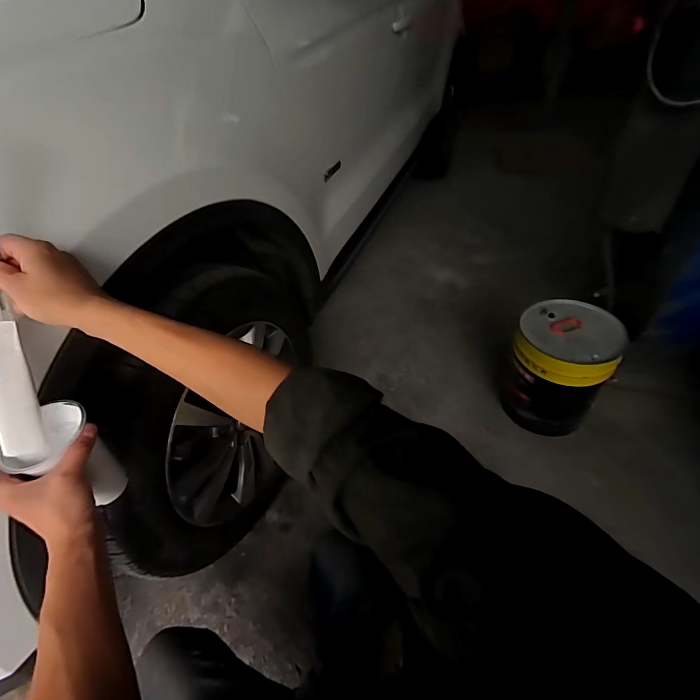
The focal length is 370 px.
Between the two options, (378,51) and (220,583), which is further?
(378,51)

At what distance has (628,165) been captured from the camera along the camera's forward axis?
947mm

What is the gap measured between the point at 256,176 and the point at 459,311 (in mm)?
1033

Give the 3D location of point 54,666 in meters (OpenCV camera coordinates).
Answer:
(-0.234, 0.251, 0.290)

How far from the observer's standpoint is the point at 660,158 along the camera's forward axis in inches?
33.82

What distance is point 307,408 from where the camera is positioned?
1.004 feet

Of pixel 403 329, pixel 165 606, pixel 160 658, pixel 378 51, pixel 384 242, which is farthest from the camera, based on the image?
pixel 384 242

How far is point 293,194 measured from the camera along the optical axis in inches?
35.40

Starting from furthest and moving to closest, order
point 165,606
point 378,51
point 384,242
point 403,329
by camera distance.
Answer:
1. point 384,242
2. point 403,329
3. point 378,51
4. point 165,606

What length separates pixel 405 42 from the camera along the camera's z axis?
50.95 inches

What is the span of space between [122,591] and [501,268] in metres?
1.523

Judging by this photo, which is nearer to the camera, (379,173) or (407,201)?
(379,173)

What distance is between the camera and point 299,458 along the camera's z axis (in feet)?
1.027

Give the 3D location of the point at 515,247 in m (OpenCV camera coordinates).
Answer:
(0.612, -0.381, 1.355)

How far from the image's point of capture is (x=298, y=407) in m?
0.308

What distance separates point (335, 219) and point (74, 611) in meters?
1.016

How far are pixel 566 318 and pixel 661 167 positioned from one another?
394 mm

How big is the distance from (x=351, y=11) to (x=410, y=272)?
1.019 m

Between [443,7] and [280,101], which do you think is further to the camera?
[443,7]

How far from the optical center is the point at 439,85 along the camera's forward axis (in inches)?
72.16

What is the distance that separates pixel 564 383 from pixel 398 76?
46.59 inches

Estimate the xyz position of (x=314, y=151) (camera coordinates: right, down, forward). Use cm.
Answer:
(-9.3, -51.9, 95.9)

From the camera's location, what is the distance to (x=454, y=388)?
125.9cm
